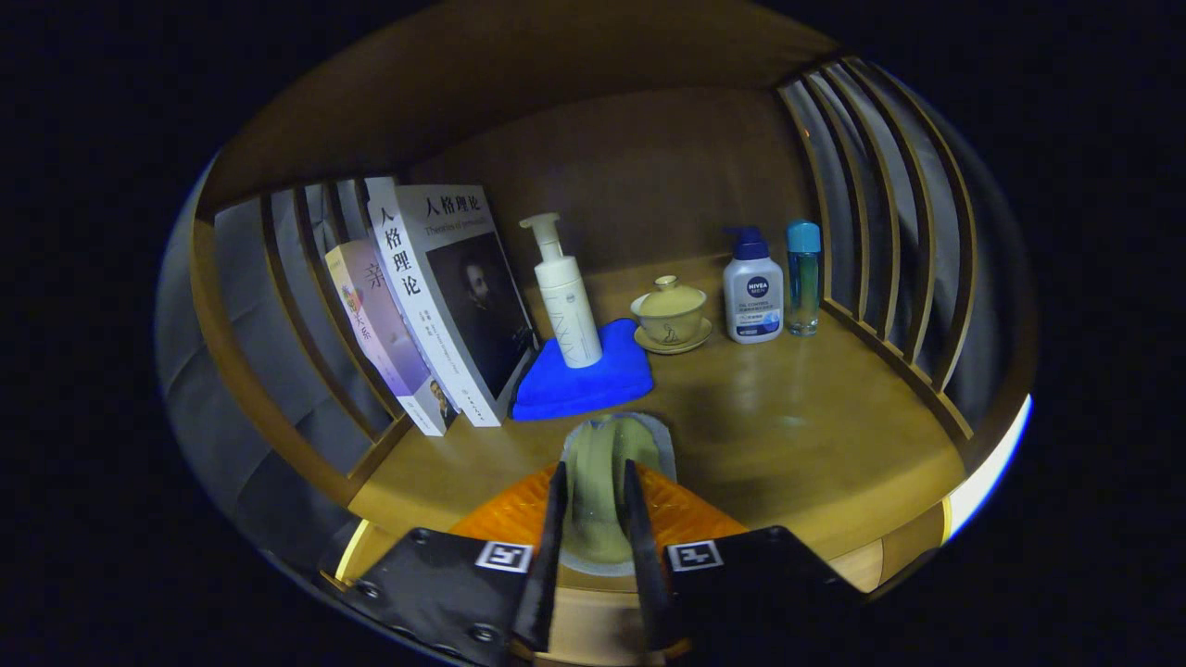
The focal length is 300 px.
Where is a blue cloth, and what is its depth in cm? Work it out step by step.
Position in the image: (561, 390)
Endpoints: (517, 392), (644, 354)
Size in pixels = sqrt((644 - 517)^2 + (392 - 354)^2) = 133 px
Actual size: about 12.8 cm
Depth = focal length * actual size / size in pixels = 300 * 12.8 / 133 = 28.9 cm
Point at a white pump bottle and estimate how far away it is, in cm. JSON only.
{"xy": [558, 274], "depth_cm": 27.4}
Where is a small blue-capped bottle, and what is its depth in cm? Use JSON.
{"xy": [801, 230], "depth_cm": 22.2}
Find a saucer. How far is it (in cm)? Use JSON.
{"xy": [644, 341], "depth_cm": 32.7}
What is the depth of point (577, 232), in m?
0.34
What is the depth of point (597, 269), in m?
0.37
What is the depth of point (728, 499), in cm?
15.2
